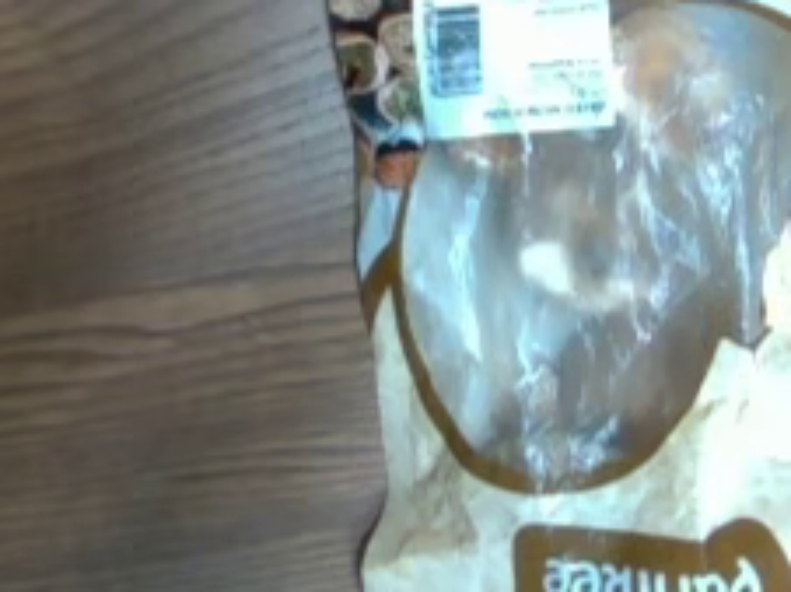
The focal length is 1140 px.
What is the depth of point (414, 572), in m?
0.312
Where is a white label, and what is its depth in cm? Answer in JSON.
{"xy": [512, 40], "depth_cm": 28.6}
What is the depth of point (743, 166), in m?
0.282
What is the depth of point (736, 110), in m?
0.280
